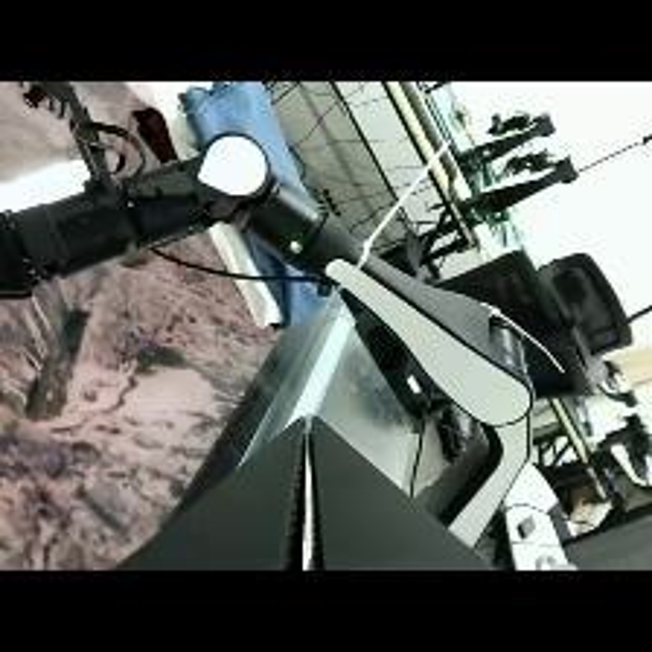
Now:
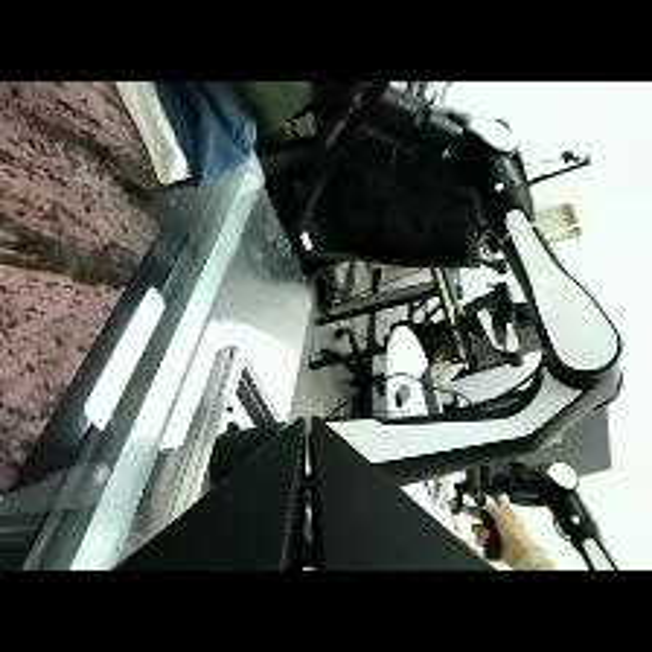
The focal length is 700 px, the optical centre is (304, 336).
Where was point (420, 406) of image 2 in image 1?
[549, 537]
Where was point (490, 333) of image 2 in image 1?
[627, 467]
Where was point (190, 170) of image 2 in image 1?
[281, 314]
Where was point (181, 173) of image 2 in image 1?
[274, 317]
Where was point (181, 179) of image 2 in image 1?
[275, 322]
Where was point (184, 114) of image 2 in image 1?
[273, 272]
